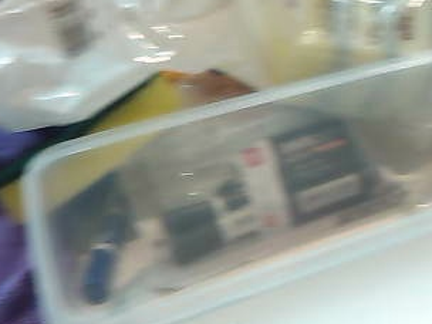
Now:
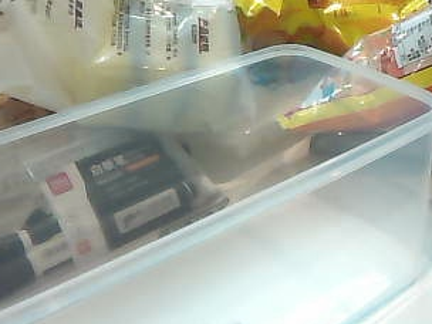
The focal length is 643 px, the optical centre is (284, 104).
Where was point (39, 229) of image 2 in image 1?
[230, 199]
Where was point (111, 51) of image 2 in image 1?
[317, 34]
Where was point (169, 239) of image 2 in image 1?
[384, 228]
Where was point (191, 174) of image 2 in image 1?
[372, 161]
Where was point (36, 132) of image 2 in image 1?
[242, 108]
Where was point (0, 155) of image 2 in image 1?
[210, 124]
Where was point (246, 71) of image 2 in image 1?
out of view
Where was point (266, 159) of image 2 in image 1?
out of view
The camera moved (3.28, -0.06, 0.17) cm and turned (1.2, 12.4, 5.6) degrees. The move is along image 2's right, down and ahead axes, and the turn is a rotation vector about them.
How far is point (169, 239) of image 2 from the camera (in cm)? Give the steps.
Same point in image 1: (384, 228)
Lens distortion: small
Without the rotation = (384, 228) rotated by (-1.2, -12.4, -5.6) degrees = (257, 237)
Parallax in x = 257 − 169 = 88 px
Pixels from centre = 257 − 284 = -27 px
Depth = (focal length × move right − pixels from centre × move ahead) / parallax = (643 × 3.28 − (-27) × 0.17) / 88 = (2109.04 − (-4.59)) / 88 = 2113.63 / 88 = 24.0 cm
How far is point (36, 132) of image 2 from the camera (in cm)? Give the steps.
Same point in image 1: (242, 108)
Lens distortion: small
Without the rotation = (242, 108) rotated by (-1.2, -12.4, -5.6) degrees = (99, 133)
Parallax in x = 99 − 36 = 63 px
Pixels from centre = 99 − 284 = -185 px
Depth = (focal length × move right − pixels from centre × move ahead) / parallax = (643 × 3.28 − (-185) × 0.17) / 63 = (2109.04 − (-31.45)) / 63 = 2140.49 / 63 = 34.0 cm
